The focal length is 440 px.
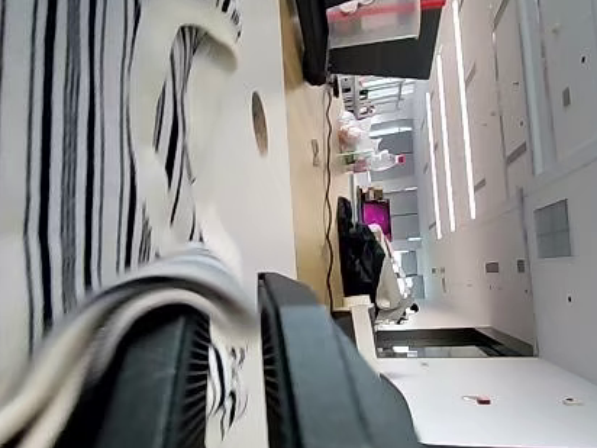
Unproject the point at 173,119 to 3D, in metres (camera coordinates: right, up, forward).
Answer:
(-0.048, 0.039, 0.165)

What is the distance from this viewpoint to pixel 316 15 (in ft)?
2.060

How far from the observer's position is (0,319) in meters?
0.081

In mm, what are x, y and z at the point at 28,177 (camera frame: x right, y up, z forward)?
(-60, 11, 92)

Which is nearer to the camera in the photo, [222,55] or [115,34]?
[115,34]

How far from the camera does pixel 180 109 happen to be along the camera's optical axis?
0.174 m

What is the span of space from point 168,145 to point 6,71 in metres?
0.070

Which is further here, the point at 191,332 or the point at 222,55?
the point at 222,55

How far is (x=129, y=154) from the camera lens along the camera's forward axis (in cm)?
13.0

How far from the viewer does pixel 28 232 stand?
90 millimetres

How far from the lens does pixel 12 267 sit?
0.085 m

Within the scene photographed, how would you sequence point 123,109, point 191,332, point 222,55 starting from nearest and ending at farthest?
1. point 191,332
2. point 123,109
3. point 222,55

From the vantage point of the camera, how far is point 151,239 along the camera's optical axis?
137 millimetres

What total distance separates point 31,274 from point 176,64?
11.1cm

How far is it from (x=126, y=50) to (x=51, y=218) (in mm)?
65

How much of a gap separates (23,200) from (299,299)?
0.064 metres

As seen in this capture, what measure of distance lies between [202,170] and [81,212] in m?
0.104

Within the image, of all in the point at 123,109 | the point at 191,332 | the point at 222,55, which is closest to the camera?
the point at 191,332

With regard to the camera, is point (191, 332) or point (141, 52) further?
point (141, 52)

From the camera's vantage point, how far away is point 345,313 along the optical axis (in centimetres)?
72.2

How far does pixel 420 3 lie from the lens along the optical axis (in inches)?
30.48

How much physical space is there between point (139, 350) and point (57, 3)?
0.301ft

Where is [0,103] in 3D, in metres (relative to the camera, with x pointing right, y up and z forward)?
(-0.063, 0.026, 0.088)
